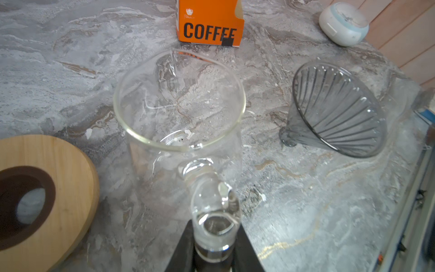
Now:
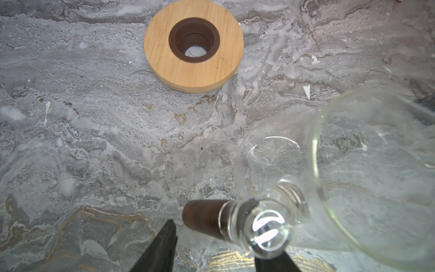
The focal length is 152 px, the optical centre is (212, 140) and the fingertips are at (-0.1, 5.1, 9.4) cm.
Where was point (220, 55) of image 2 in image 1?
[60, 207]
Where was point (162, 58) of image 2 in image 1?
out of view
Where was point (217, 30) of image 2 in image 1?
[46, 172]
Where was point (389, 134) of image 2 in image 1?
[274, 173]
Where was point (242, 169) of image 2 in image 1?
out of view
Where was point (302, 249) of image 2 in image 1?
out of view
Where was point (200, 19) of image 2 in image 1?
[14, 169]
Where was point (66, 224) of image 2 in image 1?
out of view
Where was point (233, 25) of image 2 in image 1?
[69, 153]
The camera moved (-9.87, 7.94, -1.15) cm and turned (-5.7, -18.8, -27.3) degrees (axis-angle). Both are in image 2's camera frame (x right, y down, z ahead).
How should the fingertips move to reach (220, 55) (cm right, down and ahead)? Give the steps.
Match in image 1: (60, 207)
Lens distortion: small
With the camera's turn undone = (60, 207) rotated by (5.7, 18.8, 27.3) degrees = (131, 129)
Parallax in x = 131 − 220 = -89 px
Pixels from centre = 131 − 212 = -81 px
Depth = (focal length × move right − pixels from centre × move ahead) ÷ parallax = (152 × (-9.87) − (-81) × (-1.15)) ÷ (-89) = (-1500.24 − 93.15) ÷ (-89) = -1593.39 ÷ (-89) = 17.9 cm
Right of the camera ≈ 0.9 cm
Down from the camera ≈ -9.3 cm
Offset = (right, down, depth) − fingertips = (0.9, -9.3, 17.9) − (-0.1, 5.1, 9.4) = (1.0, -14.4, 8.5) cm
Between the fingers? no
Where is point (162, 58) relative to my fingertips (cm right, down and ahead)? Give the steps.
Match in image 1: out of view, so can't triangulate
Depth by eye ≈ 17.9 cm
Right of the camera ≈ -5.9 cm
Down from the camera ≈ -9.0 cm
Offset = (right, down, depth) − fingertips = (-5.9, -9.0, 17.9) − (-0.1, 5.1, 9.4) = (-5.8, -14.1, 8.5) cm
Between the fingers? no
